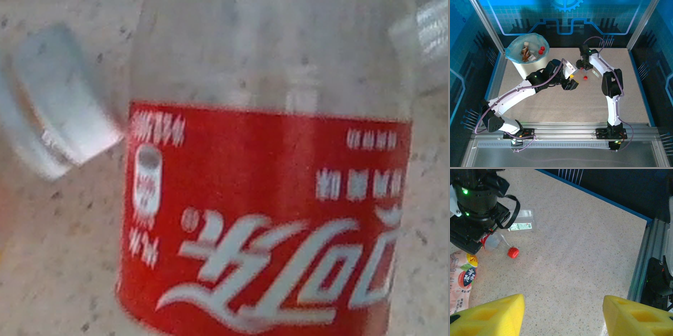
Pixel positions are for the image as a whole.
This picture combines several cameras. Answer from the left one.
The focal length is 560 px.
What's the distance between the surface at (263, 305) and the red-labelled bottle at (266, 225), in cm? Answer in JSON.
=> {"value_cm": 1.5}
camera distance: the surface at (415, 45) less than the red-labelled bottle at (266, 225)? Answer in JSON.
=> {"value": false}
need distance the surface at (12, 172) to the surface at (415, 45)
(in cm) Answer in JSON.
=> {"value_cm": 9.0}
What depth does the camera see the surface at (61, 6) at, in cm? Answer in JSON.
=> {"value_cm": 15.2}
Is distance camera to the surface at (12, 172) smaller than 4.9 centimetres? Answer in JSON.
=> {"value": false}
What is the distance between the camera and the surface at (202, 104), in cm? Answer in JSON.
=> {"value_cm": 10.4}
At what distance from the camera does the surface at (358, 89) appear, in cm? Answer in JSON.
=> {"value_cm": 10.6}
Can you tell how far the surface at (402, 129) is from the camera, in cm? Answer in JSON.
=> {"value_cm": 11.2}
